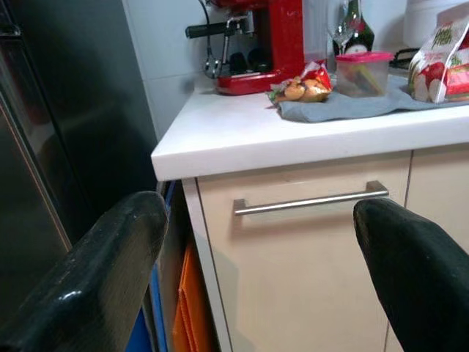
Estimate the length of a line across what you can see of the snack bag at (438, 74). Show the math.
Actual size ≈ 10.6 cm
Opposite edges: (438, 27), (438, 103)
Size in pixels = 103 − 27 = 76 px
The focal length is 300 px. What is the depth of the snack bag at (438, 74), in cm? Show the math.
Distance from the camera = focal length × actual size ÷ size in pixels = 300 × 10.6 ÷ 76 = 41.8 cm
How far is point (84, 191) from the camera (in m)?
0.43
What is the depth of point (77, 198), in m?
0.41
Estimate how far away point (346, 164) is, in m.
0.39
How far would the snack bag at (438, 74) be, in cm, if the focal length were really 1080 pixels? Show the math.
Distance from the camera = focal length × actual size ÷ size in pixels = 1080 × 10.6 ÷ 76 = 150.6 cm
